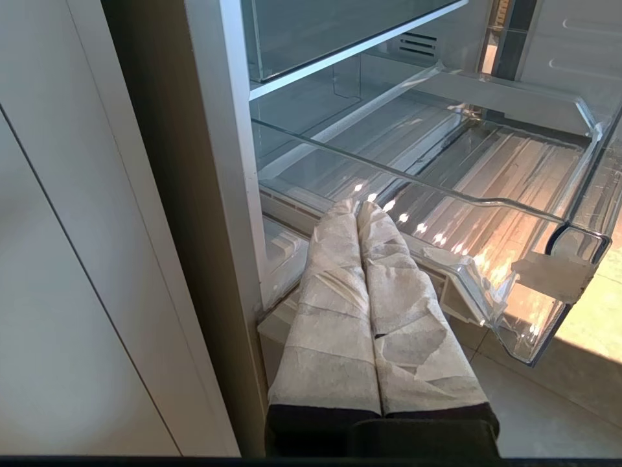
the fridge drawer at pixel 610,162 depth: 11.5 inches.
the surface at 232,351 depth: 18.1 inches.
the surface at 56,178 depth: 9.3 inches.
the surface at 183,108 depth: 11.1 inches.
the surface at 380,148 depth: 23.4 inches.
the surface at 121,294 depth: 12.1 inches.
